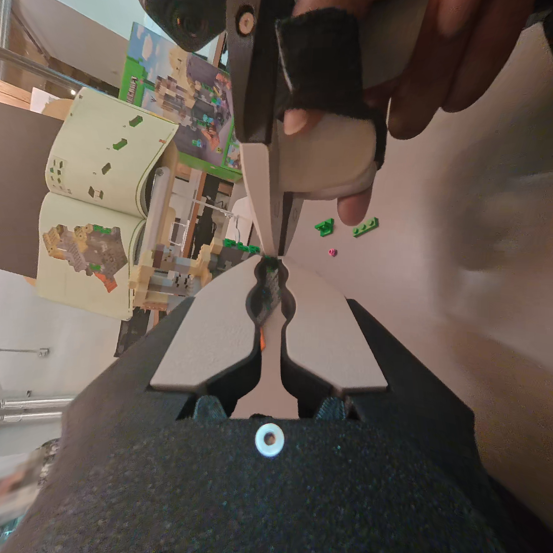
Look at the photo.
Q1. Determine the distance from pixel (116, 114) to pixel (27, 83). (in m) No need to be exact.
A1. ~5.33 metres

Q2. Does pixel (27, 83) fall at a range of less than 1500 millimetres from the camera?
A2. no

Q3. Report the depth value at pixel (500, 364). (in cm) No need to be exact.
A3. ~12 centimetres

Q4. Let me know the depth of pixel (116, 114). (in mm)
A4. ~400 millimetres

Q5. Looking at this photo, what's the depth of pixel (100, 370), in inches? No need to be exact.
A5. ~164 inches

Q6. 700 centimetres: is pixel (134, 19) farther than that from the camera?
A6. no

